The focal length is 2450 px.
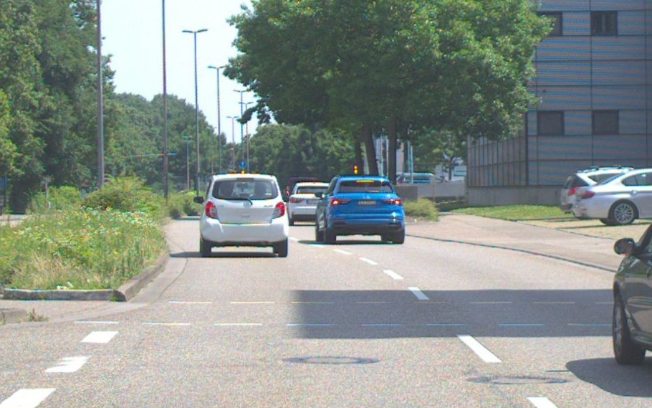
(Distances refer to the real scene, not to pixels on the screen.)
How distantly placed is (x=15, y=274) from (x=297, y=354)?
12303 mm

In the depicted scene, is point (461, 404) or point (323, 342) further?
point (323, 342)

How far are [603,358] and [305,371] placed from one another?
2.70 m

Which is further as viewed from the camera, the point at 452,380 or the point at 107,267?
the point at 107,267

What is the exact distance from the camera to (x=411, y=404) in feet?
53.3

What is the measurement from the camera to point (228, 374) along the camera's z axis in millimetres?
18649

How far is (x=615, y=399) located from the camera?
1662 centimetres

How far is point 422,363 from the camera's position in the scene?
19846 mm

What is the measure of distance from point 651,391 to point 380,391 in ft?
6.34

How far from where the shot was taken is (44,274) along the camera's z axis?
99.3 ft

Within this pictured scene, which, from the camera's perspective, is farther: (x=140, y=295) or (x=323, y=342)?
(x=140, y=295)

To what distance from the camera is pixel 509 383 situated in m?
18.1

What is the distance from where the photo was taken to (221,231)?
1747 inches

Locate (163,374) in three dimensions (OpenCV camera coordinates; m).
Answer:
(-1.23, 1.28, 18.52)

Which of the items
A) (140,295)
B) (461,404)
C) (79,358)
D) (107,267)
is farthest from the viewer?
(107,267)

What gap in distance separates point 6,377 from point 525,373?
3919 mm

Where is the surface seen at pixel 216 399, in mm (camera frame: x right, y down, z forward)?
(-744, 1309, 16581)

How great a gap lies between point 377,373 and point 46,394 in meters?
2.93

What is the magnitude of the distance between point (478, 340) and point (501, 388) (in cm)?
504

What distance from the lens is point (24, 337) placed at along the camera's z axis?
22.6 metres

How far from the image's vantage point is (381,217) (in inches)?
2174

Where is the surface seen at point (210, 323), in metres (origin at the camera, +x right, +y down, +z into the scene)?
(-1.17, 1.20, 24.99)

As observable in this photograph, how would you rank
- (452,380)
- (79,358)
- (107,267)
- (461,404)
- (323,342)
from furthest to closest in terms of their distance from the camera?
(107,267), (323,342), (79,358), (452,380), (461,404)
